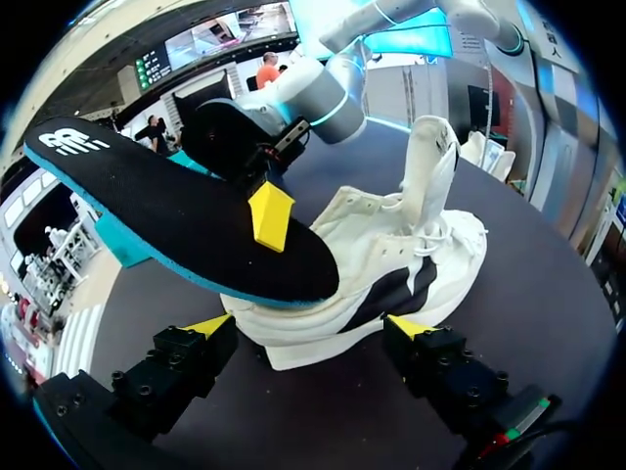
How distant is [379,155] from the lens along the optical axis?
1.651ft

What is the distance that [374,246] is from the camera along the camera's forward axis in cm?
12.0

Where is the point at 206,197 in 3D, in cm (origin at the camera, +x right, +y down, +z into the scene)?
(-5.9, -2.4, 10.5)

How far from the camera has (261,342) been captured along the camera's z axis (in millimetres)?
140

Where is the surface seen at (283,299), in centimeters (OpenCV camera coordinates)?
(-1.4, 3.0, 10.1)

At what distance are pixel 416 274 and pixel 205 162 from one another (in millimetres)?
212

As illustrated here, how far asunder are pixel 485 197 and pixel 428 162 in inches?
12.18

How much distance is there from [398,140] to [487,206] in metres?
0.406

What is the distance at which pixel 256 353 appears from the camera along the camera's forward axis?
18.8 cm

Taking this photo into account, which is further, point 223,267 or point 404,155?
point 404,155

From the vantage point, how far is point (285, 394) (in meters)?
0.152

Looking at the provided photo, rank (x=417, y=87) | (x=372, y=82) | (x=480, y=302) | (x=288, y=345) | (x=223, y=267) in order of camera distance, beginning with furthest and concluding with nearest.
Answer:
(x=372, y=82) → (x=417, y=87) → (x=480, y=302) → (x=288, y=345) → (x=223, y=267)

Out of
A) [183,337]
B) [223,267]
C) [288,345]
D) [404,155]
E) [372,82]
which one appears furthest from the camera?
[372,82]

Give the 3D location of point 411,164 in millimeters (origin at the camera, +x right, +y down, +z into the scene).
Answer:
(81, -61, 146)

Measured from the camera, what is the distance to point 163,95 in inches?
168.48

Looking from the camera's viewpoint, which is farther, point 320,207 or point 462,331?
point 320,207

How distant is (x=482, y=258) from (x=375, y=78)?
4842mm

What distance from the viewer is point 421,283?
148 millimetres

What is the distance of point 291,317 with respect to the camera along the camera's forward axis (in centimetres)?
12.7

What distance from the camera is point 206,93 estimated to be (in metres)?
4.851

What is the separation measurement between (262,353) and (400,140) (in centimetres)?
68.4

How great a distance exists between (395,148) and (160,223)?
61.2 cm

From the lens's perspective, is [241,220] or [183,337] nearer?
[183,337]
